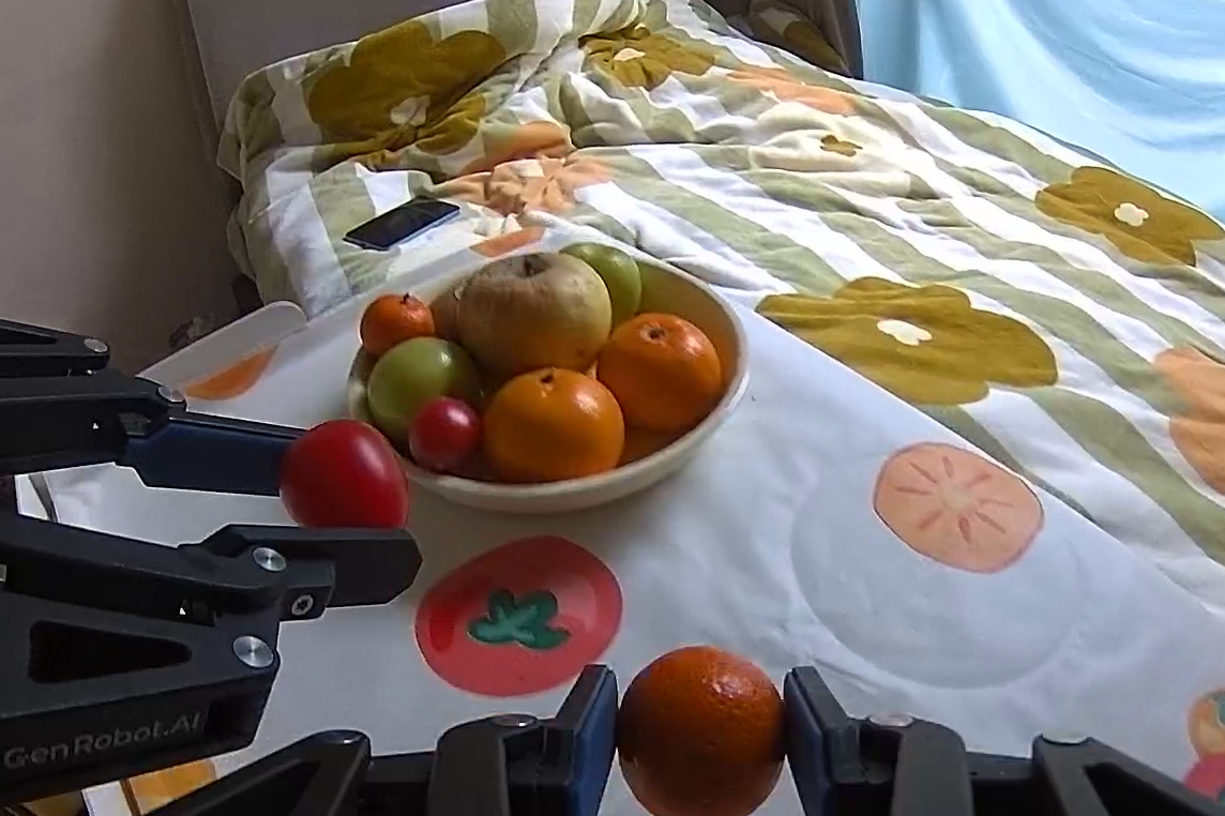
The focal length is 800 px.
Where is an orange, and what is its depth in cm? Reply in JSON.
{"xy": [555, 424], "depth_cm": 32.3}
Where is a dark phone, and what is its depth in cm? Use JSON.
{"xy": [412, 216], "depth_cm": 95.3}
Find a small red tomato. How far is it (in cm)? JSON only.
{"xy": [341, 478], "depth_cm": 16.9}
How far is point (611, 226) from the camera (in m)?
0.945
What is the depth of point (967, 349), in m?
0.751
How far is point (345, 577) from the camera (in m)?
0.158
